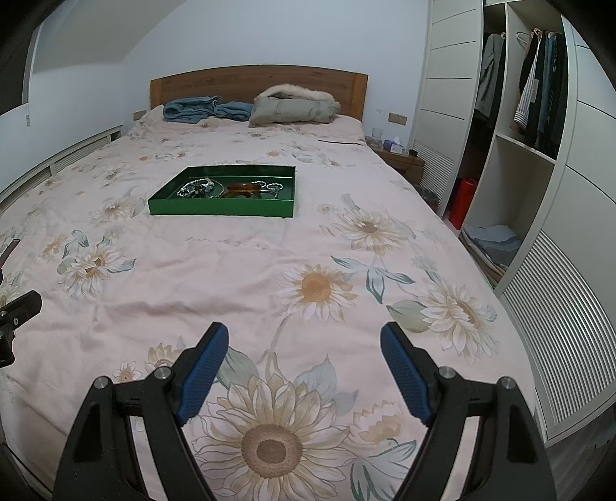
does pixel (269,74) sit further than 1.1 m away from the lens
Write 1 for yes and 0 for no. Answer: 1
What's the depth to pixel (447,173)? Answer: 1.29 m
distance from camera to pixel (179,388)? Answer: 0.06 m
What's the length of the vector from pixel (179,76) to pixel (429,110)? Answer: 2.08 m
